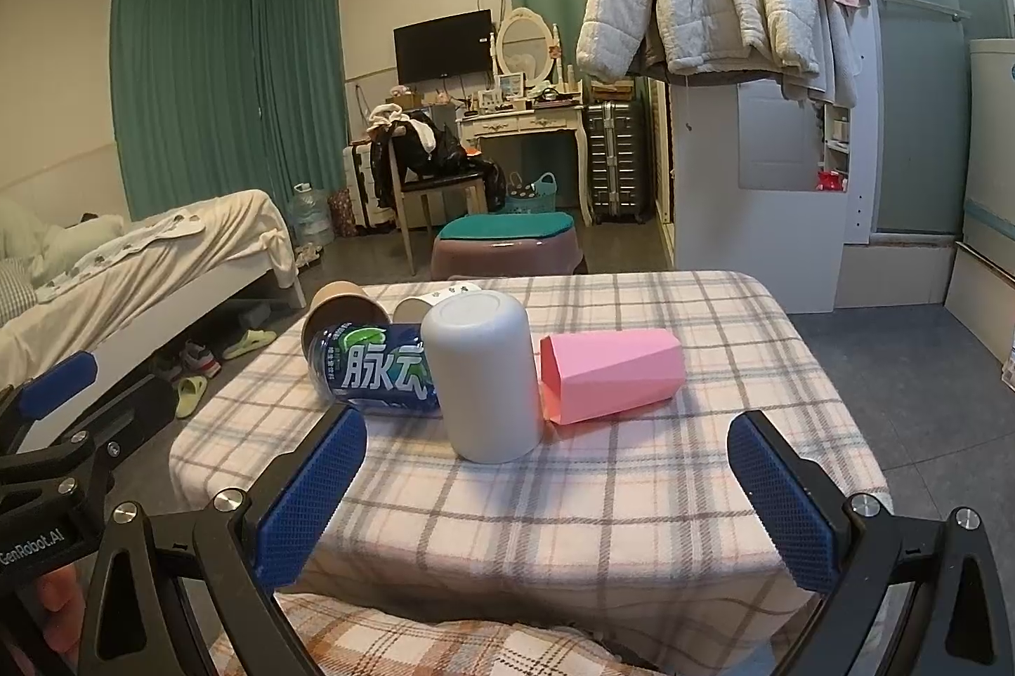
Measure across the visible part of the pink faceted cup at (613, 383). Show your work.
Physical size ≈ 5.7 cm
Endpoints: (610, 331), (615, 413)
Size in the image = √((615 − 610)² + (413 − 331)²) = 82 px
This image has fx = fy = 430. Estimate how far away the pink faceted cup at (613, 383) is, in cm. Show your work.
Depth = focal length × physical size / size in the image = 430 × 5.7 / 82 = 29.9 cm
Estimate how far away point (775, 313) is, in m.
0.408
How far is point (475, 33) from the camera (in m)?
2.510
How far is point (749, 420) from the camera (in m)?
0.094
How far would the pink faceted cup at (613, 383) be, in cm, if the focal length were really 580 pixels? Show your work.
Depth = focal length × physical size / size in the image = 580 × 5.7 / 82 = 40.3 cm
